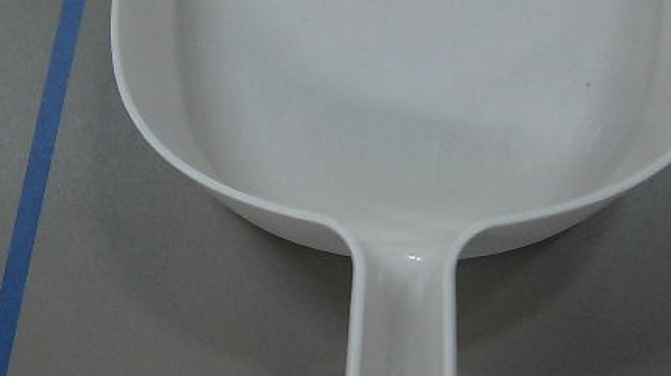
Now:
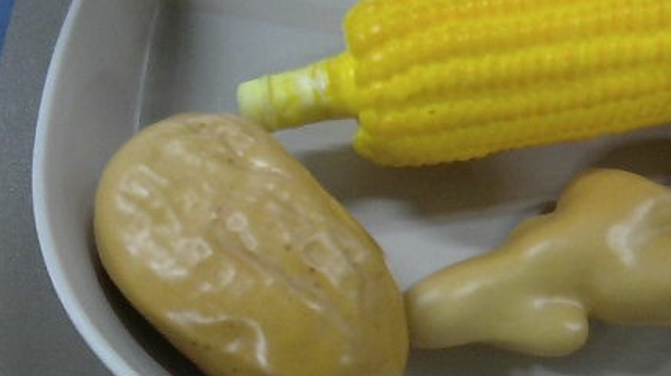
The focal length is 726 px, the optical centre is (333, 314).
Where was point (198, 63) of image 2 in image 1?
[215, 81]
